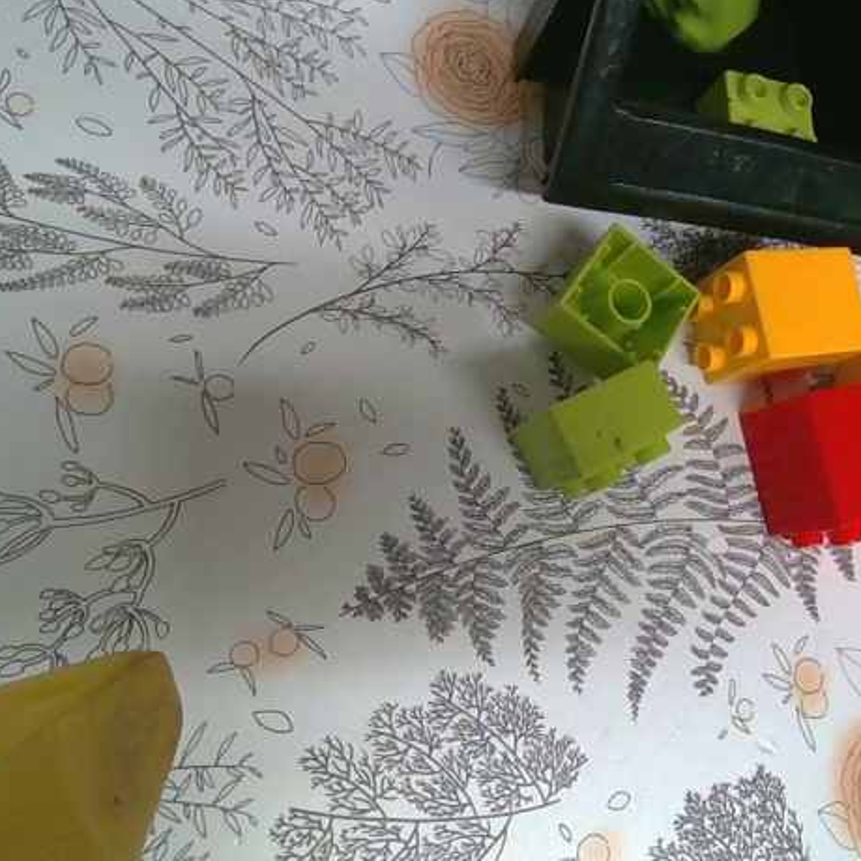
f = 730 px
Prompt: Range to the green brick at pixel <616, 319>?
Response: 196 mm.

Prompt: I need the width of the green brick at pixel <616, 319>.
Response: 32 mm.

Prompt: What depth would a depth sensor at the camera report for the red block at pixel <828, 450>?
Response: 198 mm.

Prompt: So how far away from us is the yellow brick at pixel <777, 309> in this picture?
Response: 202 mm.

